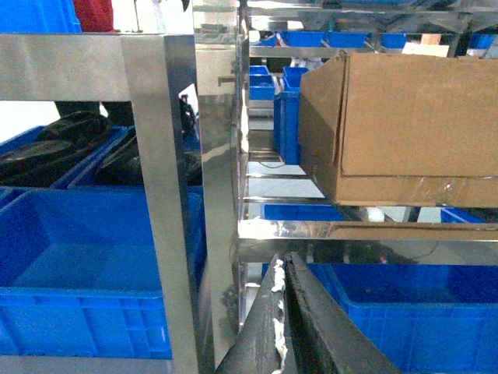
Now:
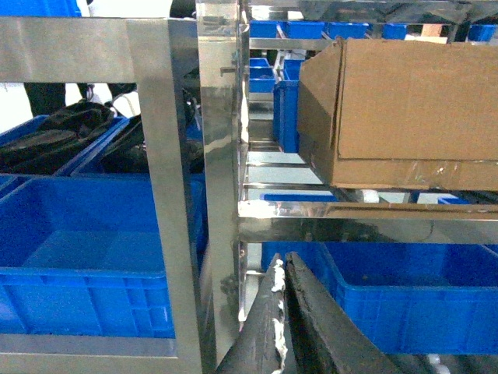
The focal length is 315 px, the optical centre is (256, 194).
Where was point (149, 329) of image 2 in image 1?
[146, 349]
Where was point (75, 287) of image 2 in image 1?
[68, 307]
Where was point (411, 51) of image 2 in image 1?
[416, 65]
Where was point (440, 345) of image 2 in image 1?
[447, 364]
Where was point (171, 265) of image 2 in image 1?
[168, 286]
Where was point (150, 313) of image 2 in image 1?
[147, 334]
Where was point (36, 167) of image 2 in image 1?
[32, 179]
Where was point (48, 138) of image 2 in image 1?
[45, 149]
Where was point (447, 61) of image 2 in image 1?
[453, 76]
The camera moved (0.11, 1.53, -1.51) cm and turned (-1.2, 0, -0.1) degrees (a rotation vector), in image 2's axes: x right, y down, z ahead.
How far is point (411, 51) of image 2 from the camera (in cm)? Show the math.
Match in image 1: (416, 65)
Lens distortion: small
Without the rotation = (416, 65) rotated by (1.2, 0, 0.1) degrees = (418, 58)
Disparity in x = 418 - 411 = 7 px, too small to triangulate
Depth by eye ≈ 39.2 cm
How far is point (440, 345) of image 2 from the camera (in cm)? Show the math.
Match in image 1: (447, 364)
Lens distortion: small
Without the rotation = (447, 364) rotated by (1.2, 0, 0.1) degrees = (445, 356)
Disparity in y = 356 - 345 = 11 px
Pixels from centre = 356 - 194 = 162 px
Depth = (focal length * move down - pixels from centre * move ahead) / disparity = (315 * 1.53 - 162 * (-1.51)) / 11 = (481.95 - (-244.62)) / 11 = 726.57 / 11 = 66.1 cm
